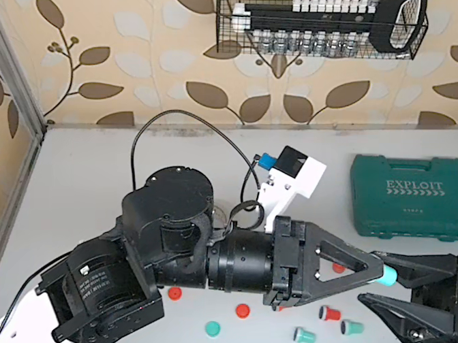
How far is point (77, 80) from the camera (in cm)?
116.6
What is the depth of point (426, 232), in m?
0.998
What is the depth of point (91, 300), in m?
0.402
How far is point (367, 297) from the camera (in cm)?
45.5
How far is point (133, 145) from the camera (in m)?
0.455
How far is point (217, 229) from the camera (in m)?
0.436
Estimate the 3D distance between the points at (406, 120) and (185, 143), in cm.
54.8
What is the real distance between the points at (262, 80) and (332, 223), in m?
0.368
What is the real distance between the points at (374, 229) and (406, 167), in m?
0.196
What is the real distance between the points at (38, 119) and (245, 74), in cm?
52.6
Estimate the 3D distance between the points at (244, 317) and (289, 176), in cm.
52.5
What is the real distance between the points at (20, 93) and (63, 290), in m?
0.882
